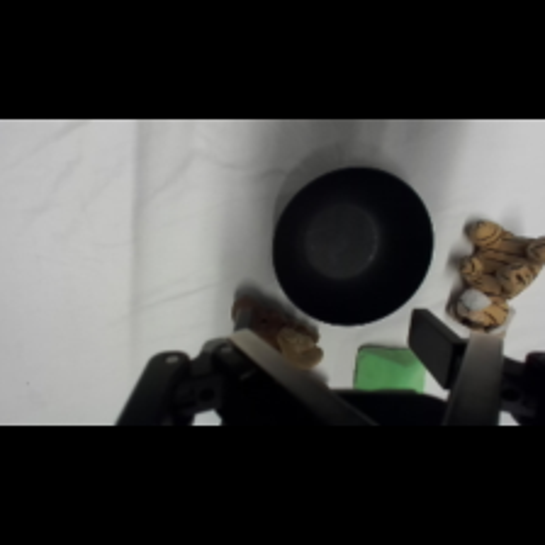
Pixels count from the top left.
Query: need distance the triangle at column 392, row 368 to the surface at column 6, row 332
Result: Close to 52.6 cm.
Query: need distance the surface at column 305, row 144 to the surface at column 40, row 273
Result: Close to 37.8 cm.
Query: need distance the surface at column 334, row 319 to the surface at column 407, row 380
Result: Close to 13.9 cm.
Query: need distance the surface at column 441, row 315 to the surface at column 341, row 373
Result: Close to 16.1 cm.
Query: From the camera, how far is the triangle at column 392, row 368?
Result: 38.3 cm or so.
Query: Who's closer to the camera, the surface at column 334, row 319 or the surface at column 341, row 373?
Result: That's the surface at column 334, row 319.
Query: How far from the camera would you say the surface at column 40, row 273 is?
Result: About 38.5 cm.
